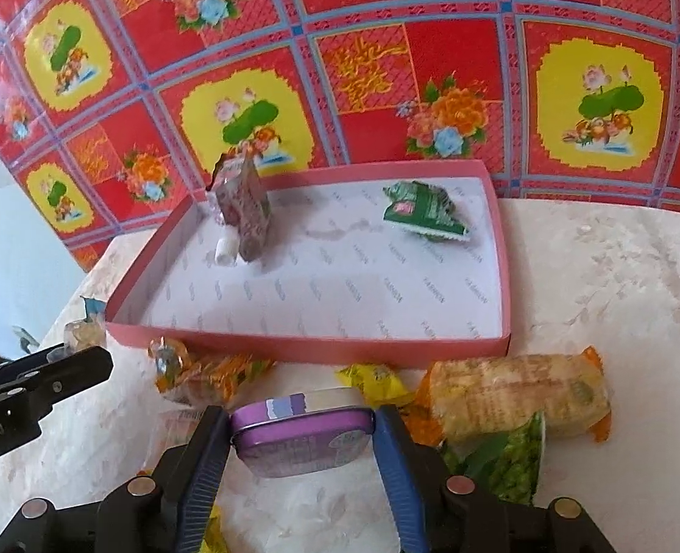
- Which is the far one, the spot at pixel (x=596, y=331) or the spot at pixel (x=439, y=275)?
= spot at pixel (x=439, y=275)
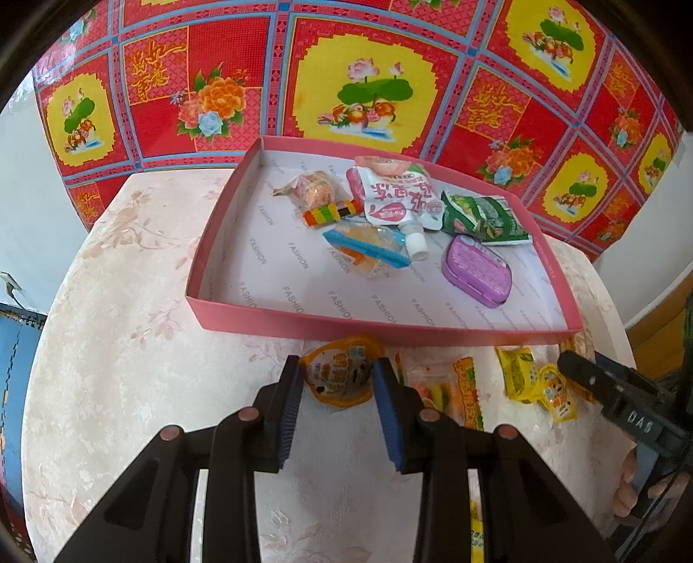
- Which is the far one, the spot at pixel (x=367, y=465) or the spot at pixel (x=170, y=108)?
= spot at pixel (x=170, y=108)
